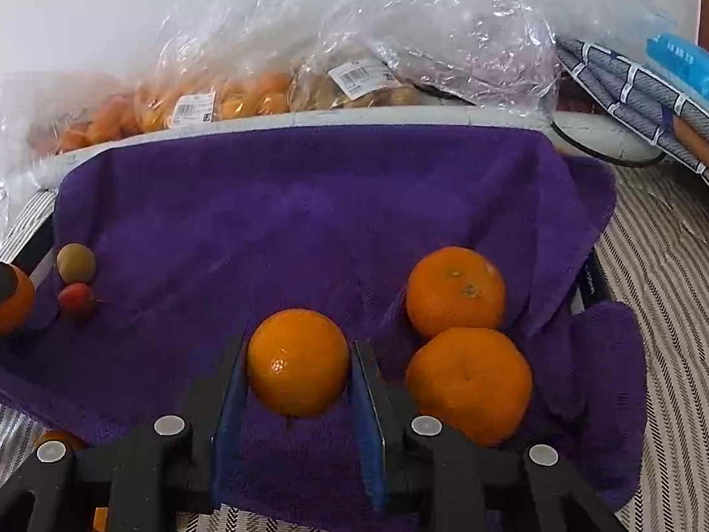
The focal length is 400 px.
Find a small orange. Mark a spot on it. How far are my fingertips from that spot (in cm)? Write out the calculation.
Where the fingertips would meet: at (299, 359), depth ≈ 12.9 cm
Small orange: at (298, 356), depth ≈ 10.4 cm
Ahead = object depth - fingertip depth = 10.4 - 12.9 = -2.5 cm
Right of the fingertips ≈ 0.0 cm
Down from the fingertips ≈ -0.8 cm
Distance = sqrt(ahead^2 + right^2 + down^2) = sqrt((-2.5)^2 + 0.0^2 + (-0.8)^2) = 2.6 cm
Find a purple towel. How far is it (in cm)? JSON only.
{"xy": [210, 235], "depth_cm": 23.8}
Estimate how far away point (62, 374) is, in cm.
18.1
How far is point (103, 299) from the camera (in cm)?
21.6
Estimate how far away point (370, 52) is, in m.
0.284
